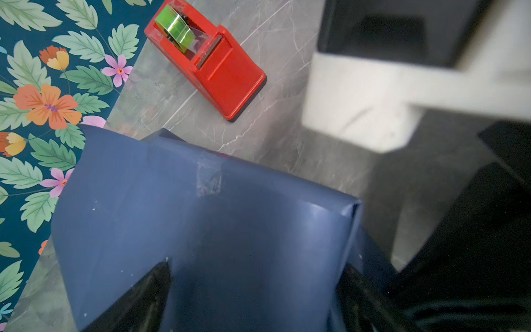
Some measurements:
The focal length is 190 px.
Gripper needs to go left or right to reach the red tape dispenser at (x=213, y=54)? left
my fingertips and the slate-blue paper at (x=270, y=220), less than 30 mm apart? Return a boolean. false
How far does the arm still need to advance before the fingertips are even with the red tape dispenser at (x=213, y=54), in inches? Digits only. 4.8
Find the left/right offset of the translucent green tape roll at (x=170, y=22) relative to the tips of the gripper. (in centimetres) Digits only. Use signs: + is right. -8.5
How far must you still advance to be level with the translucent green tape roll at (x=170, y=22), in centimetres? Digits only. 17.4
